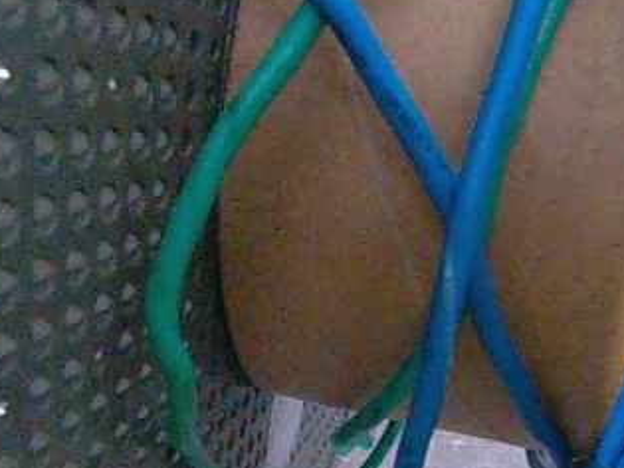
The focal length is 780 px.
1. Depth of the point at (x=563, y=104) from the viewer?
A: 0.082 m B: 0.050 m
A: 0.082 m
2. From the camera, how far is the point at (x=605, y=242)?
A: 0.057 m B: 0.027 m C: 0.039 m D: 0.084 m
D: 0.084 m
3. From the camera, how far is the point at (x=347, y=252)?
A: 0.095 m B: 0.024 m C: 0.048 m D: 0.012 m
A: 0.095 m
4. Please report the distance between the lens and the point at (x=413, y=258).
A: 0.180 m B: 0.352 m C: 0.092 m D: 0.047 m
C: 0.092 m
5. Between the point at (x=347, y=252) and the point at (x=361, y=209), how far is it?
0.006 m.
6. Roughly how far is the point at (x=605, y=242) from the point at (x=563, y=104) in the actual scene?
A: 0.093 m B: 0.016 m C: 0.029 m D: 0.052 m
B: 0.016 m
